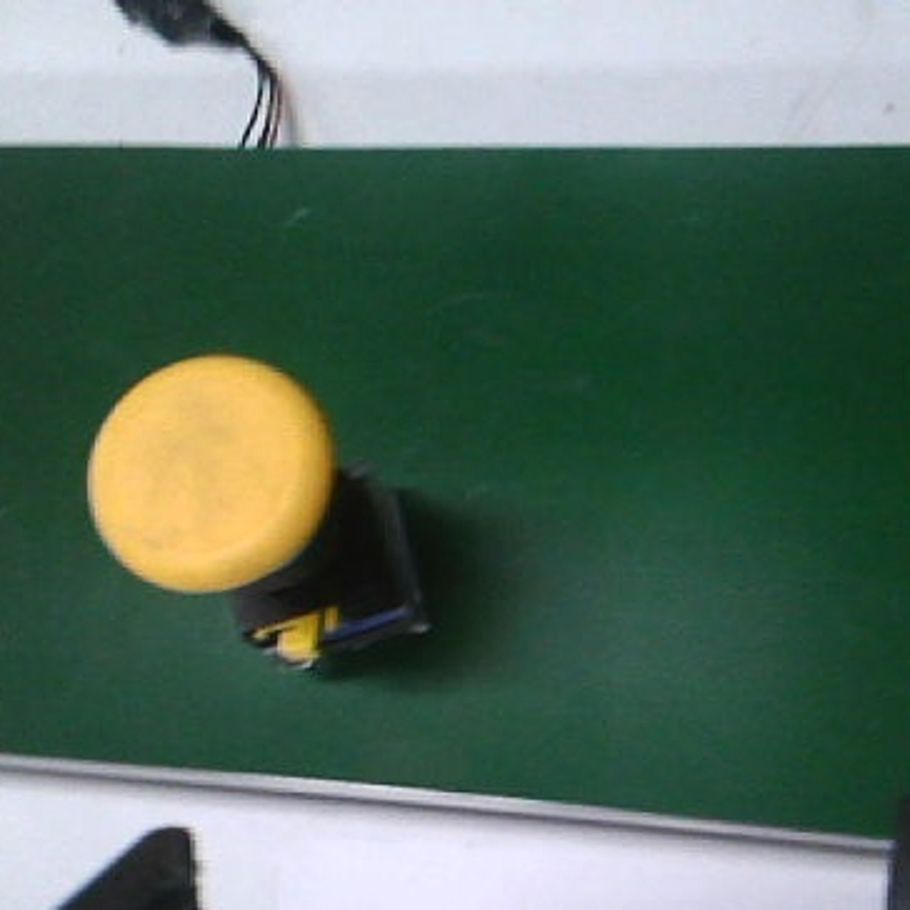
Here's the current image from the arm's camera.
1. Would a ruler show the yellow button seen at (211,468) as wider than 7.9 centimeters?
No
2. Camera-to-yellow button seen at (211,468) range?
Around 18.3 centimeters
